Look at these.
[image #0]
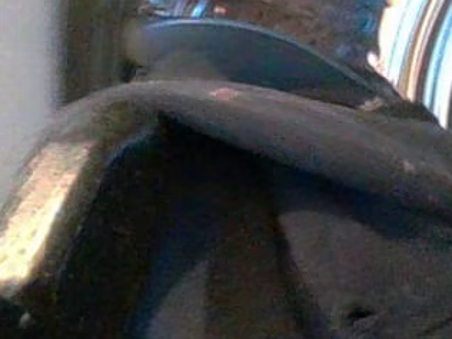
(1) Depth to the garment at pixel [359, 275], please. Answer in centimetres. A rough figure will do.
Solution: 10 cm
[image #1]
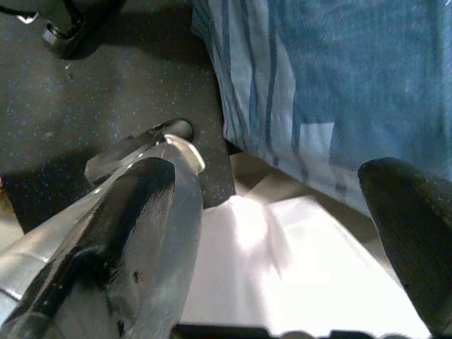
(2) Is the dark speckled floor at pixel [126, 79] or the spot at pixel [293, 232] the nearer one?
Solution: the spot at pixel [293, 232]
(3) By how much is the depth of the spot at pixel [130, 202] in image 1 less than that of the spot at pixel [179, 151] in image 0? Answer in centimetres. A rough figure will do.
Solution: 3 cm
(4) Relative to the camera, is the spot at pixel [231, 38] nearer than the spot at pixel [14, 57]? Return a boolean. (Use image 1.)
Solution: true
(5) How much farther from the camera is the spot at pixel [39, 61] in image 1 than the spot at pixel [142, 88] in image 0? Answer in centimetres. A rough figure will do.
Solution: 44 cm
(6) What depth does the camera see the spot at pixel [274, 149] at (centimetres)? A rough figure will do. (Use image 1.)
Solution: 32 cm
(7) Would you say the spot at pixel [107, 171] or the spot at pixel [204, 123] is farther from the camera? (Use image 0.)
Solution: the spot at pixel [204, 123]
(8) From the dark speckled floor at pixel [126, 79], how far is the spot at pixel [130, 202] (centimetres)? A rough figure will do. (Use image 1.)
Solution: 55 cm
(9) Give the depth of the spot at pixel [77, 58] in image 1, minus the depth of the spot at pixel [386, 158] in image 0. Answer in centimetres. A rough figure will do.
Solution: 44 cm
